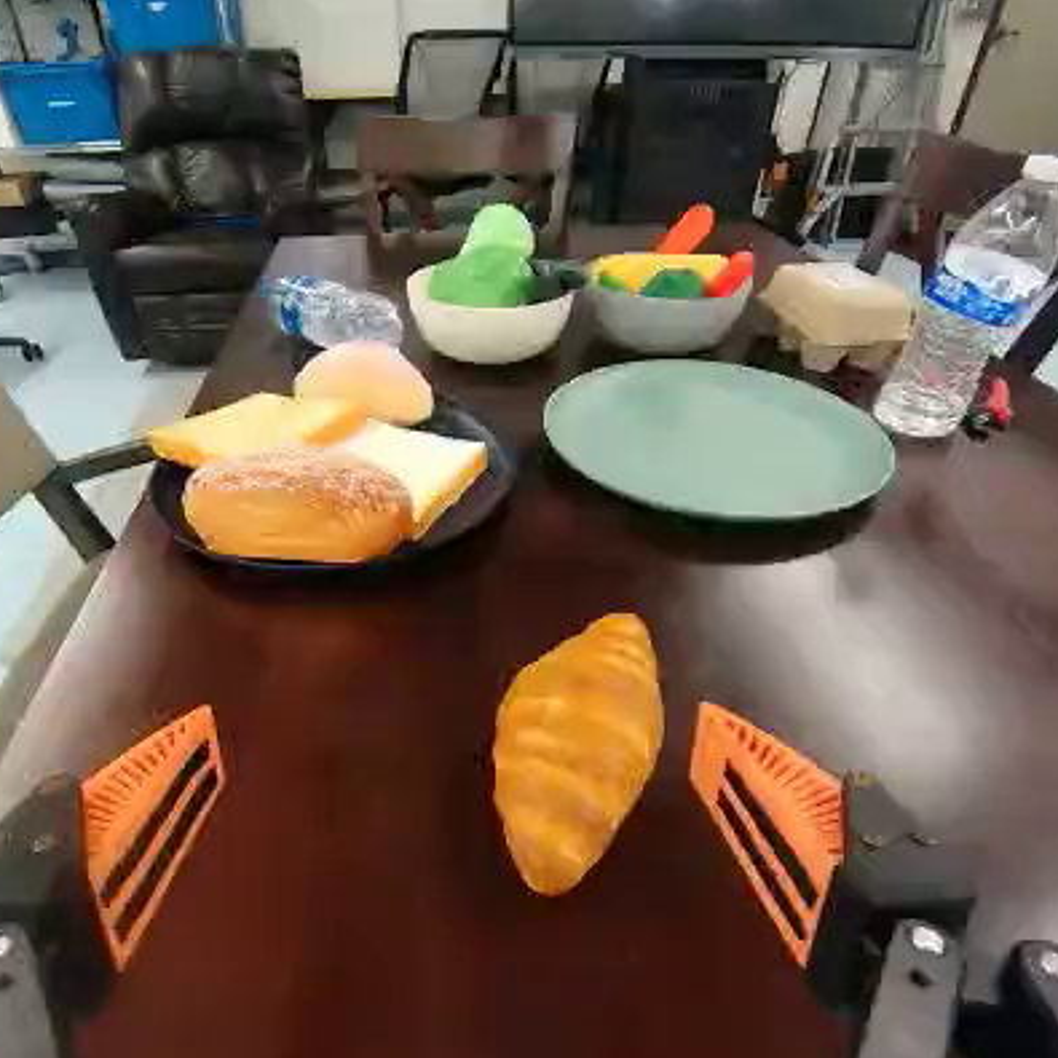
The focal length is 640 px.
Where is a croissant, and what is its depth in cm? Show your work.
Position in the image: (579, 756)
Endpoints: (491, 755), (657, 755)
Span in pixels = 657 - 491 = 166 px
Real span ≈ 6.5 cm
Distance from the camera = focal length × real span / span in pixels = 640 × 6.5 / 166 = 25.1 cm
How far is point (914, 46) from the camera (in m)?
2.709
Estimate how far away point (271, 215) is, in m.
2.243
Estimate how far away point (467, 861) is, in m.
0.250
